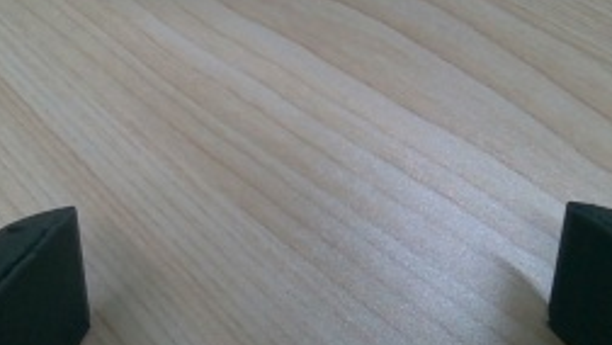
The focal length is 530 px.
Where along the depth axis is the spot at pixel [431, 329], counting from the camera, in cm? Answer: Around 10.0 cm.
Where along the depth axis is the spot at pixel [314, 120], counting from the camera, in cm? Answer: Around 12.2 cm.
Where along the depth axis is the spot at pixel [229, 100], counting from the camera, in cm? Answer: Around 12.3 cm.
Where along the depth axis is the spot at pixel [605, 336], counting from the camera, in cm? Answer: Around 7.7 cm.
